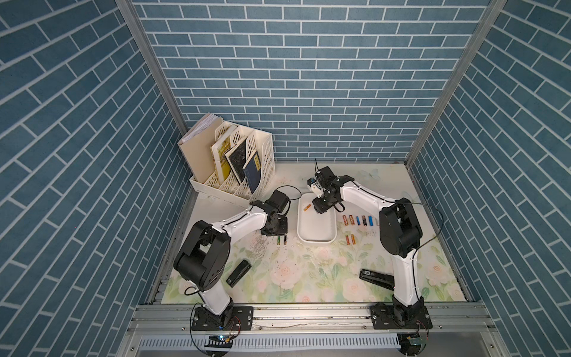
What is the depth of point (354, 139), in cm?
115.2
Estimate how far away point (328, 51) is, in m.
0.83
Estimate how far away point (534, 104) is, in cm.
60.9
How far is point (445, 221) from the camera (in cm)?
97.3
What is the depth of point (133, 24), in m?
0.74
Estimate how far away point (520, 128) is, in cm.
64.7
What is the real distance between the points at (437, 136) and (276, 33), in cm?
84.5
